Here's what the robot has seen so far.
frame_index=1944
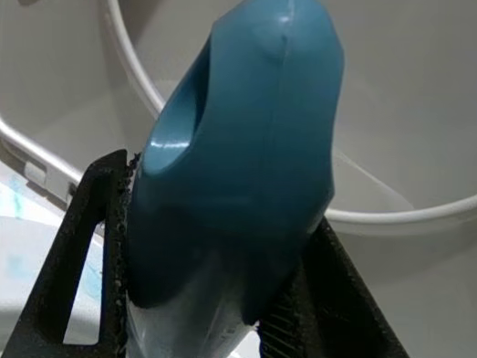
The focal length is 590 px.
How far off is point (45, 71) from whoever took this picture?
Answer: 35.5 centimetres
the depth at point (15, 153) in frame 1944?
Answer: 42.5 centimetres
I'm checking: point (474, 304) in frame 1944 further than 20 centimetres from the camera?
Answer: yes
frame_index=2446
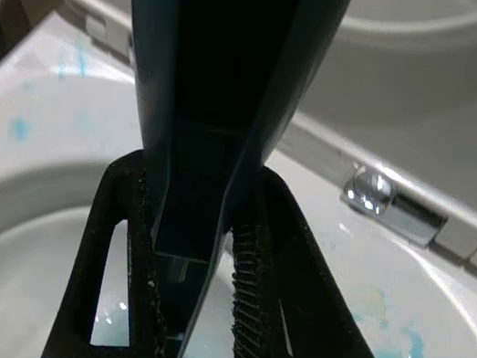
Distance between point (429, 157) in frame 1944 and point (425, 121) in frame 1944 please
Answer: 1.7 centimetres
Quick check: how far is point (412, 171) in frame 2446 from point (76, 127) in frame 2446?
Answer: 21.6 centimetres
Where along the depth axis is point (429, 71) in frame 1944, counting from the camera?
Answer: 27.5 centimetres
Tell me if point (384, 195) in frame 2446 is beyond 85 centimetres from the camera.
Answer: no
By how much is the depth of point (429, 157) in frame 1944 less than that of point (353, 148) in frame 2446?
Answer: 6.1 centimetres
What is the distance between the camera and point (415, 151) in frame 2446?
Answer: 32.4 centimetres
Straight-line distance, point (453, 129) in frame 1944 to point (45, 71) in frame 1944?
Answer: 23.1 centimetres
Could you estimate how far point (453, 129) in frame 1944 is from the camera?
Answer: 27.8 centimetres
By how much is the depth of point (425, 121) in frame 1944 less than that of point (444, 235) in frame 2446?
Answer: 6.6 centimetres
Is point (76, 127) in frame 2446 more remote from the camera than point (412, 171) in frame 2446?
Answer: yes
